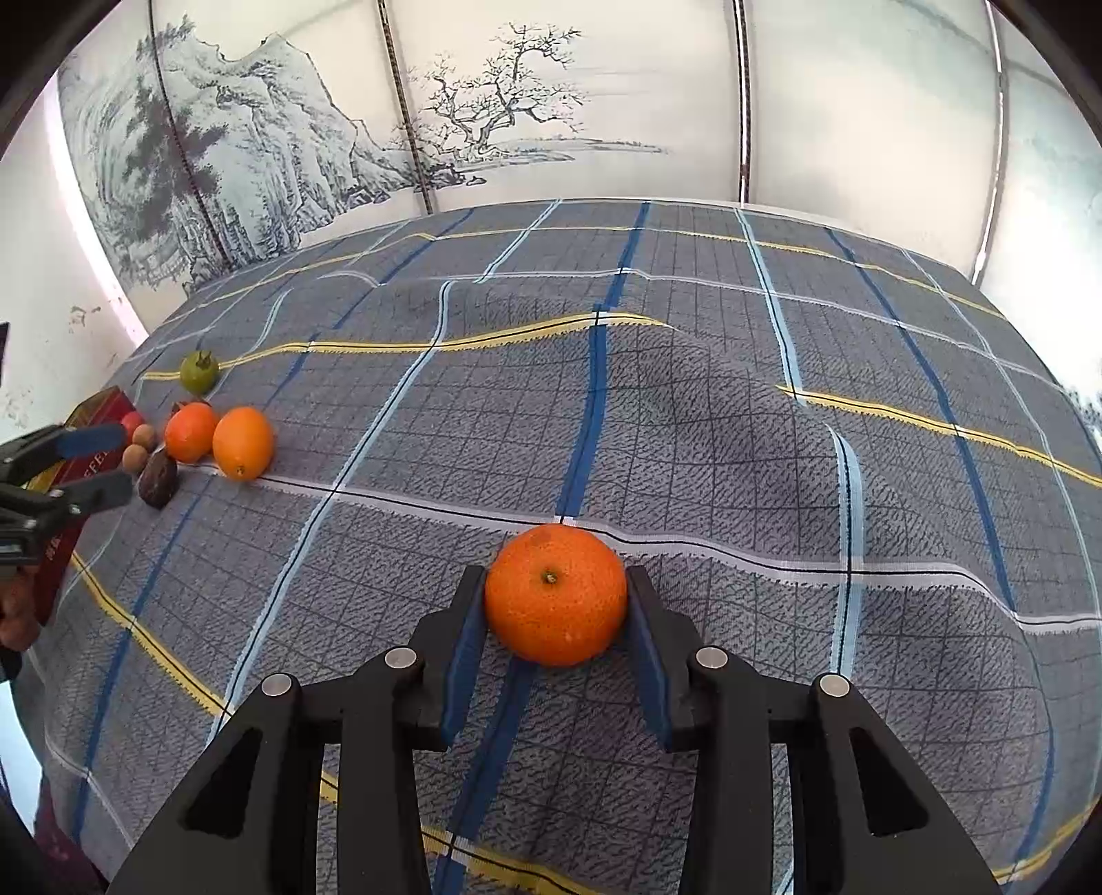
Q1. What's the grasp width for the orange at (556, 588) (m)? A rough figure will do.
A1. 0.04 m

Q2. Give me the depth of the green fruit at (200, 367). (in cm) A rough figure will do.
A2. 25 cm

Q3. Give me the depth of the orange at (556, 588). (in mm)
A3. 100 mm

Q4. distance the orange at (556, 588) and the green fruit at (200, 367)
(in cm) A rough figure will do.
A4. 34 cm

